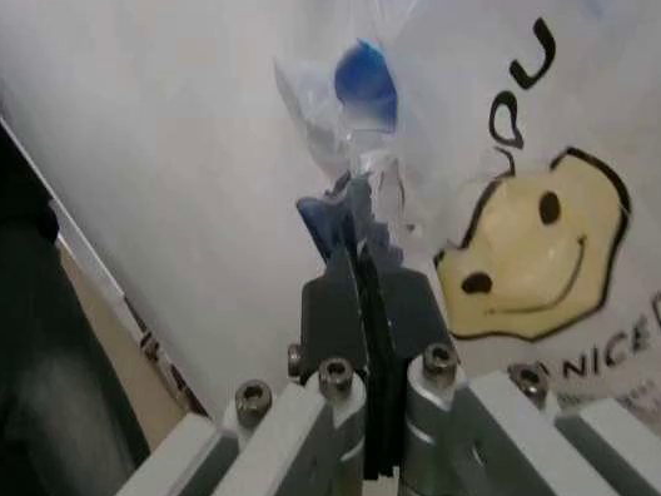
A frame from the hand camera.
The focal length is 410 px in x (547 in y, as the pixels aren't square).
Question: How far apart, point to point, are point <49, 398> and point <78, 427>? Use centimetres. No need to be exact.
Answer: Roughly 6 cm in a straight line.

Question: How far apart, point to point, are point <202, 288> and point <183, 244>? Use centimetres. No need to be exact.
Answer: Roughly 6 cm in a straight line.

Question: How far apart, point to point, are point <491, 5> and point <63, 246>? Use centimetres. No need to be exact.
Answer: Roughly 86 cm in a straight line.

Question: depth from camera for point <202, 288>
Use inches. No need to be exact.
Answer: Looks like 26 in.

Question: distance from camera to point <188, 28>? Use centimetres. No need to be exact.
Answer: About 43 cm from the camera.

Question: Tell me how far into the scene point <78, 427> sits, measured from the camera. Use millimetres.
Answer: Estimated at 615 mm.

